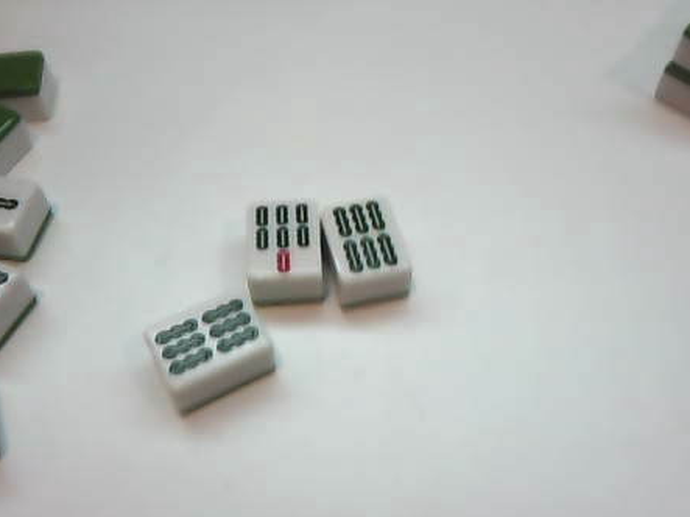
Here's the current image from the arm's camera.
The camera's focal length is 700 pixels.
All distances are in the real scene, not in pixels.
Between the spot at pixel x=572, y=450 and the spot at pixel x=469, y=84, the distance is 8.6 inches.
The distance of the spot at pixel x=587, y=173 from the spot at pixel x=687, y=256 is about 2.5 inches.
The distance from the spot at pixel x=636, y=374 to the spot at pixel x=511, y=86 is 7.3 inches.
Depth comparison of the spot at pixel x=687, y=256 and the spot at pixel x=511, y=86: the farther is the spot at pixel x=511, y=86.
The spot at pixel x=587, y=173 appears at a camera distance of 14.2 inches.
